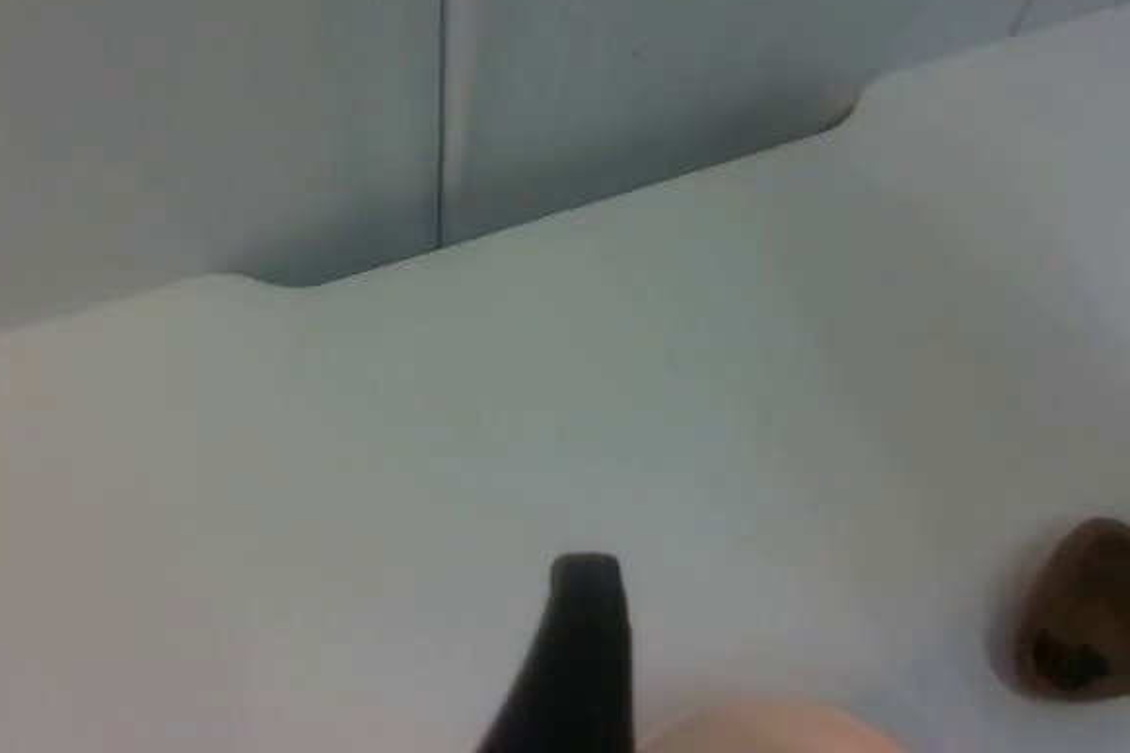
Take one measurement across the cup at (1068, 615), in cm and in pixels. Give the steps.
Real size: about 7.7 cm
Edge pixels: (1068, 534), (1068, 699)
Apparent size = 699 - 534 = 165 px
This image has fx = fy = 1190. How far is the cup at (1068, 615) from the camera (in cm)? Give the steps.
Depth = focal length * real size / apparent size = 1190 * 7.7 / 165 = 55.5 cm
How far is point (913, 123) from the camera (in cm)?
72.9
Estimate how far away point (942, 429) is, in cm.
60.1
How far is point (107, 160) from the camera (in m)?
0.539
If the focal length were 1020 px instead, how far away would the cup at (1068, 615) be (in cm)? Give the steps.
Depth = focal length * real size / apparent size = 1020 * 7.7 / 165 = 47.6 cm
